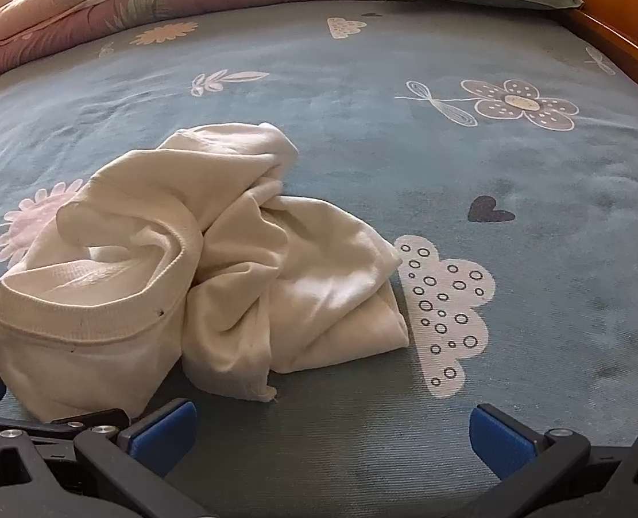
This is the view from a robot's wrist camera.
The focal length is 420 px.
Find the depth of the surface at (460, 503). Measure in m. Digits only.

0.200

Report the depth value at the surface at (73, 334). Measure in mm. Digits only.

167

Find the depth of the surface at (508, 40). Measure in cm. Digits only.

66.2

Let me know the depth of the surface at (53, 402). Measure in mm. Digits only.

176

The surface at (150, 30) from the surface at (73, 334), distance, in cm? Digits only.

91.7

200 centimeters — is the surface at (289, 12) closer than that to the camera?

Yes

